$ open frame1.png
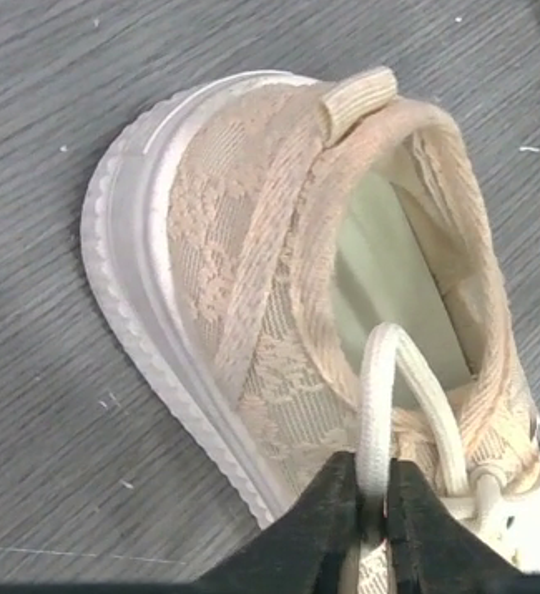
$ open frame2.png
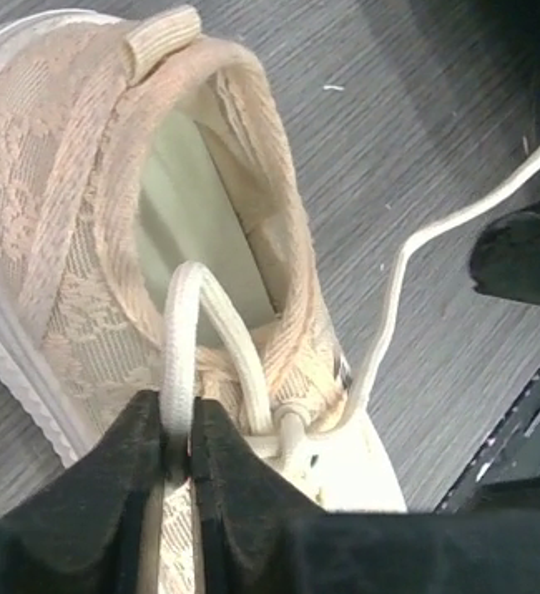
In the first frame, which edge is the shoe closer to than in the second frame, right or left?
right
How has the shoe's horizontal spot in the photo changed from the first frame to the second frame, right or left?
left
